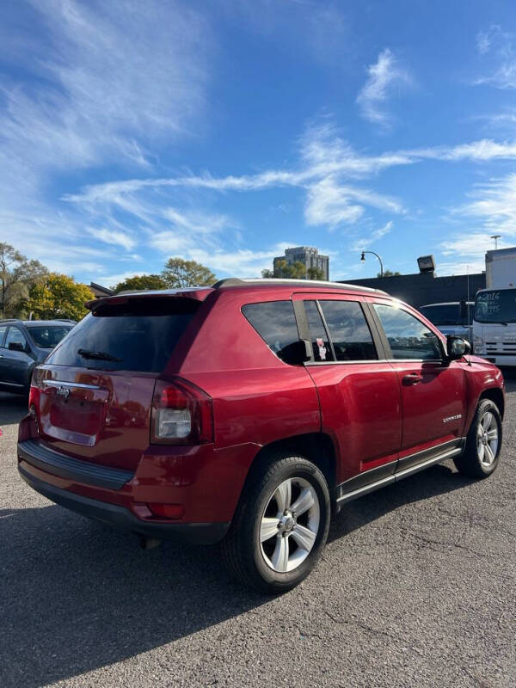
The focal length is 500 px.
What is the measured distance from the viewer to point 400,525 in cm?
381

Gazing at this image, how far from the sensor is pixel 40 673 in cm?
222

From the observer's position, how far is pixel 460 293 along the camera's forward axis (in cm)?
3775

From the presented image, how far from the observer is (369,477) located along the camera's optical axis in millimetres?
3482

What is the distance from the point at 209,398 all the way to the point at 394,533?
203 cm

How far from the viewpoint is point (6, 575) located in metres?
3.06

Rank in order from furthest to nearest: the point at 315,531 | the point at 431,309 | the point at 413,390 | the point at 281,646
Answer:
the point at 431,309 > the point at 413,390 > the point at 315,531 > the point at 281,646

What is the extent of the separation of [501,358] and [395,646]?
11118 millimetres

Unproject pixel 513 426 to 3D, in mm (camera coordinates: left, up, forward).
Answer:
(-3651, -1184, 7141)

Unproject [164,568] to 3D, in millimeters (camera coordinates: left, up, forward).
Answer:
(595, -1434, 3189)

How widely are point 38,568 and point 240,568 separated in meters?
1.38

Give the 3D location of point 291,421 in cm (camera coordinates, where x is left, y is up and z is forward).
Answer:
(-19, -44, 283)

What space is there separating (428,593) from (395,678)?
0.78 m

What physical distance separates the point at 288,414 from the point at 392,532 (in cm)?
156

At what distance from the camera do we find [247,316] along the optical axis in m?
2.94

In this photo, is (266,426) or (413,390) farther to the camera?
(413,390)

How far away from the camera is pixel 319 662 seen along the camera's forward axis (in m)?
2.29

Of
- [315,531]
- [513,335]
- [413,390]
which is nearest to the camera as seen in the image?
[315,531]

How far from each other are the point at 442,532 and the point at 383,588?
0.99 meters

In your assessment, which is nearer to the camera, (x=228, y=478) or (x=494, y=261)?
(x=228, y=478)

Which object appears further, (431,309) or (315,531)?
(431,309)

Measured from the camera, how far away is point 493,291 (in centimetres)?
1287

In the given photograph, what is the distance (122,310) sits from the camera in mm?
3133
